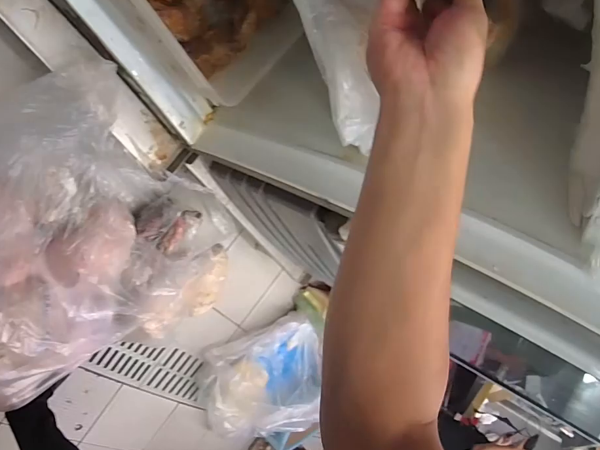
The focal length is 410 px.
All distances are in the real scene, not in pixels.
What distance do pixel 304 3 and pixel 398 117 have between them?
0.506 ft

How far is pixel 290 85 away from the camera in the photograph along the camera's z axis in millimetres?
569

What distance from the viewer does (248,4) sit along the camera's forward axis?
50.9 centimetres

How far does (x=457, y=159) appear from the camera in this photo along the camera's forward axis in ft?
0.738

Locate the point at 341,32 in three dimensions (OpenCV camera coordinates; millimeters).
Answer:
(42, -170, 330)

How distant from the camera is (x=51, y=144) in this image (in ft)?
1.467

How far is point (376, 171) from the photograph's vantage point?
0.238 meters

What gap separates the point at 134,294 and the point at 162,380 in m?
0.541

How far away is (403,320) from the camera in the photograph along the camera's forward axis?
0.243 m

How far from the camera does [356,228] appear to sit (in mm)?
252

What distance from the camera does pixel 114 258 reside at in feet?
2.449

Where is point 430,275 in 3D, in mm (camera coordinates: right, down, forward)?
(81, 30, 237)

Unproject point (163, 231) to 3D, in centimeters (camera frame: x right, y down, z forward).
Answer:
(-29.8, 1.4, 85.4)

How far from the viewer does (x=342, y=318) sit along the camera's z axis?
0.262 meters
